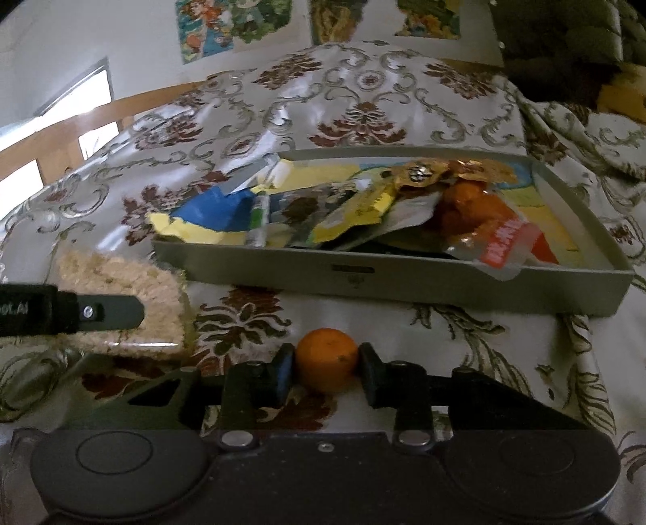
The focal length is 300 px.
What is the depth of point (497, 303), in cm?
15.9
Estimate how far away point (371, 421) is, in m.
0.132
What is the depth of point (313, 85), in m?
0.524
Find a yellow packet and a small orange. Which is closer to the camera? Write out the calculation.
Yellow packet: pixel (364, 210), depth ≈ 19.0 cm
Small orange: pixel (326, 354), depth ≈ 12.2 cm
Compare the depths: 12.2 < 19.0
Answer: small orange
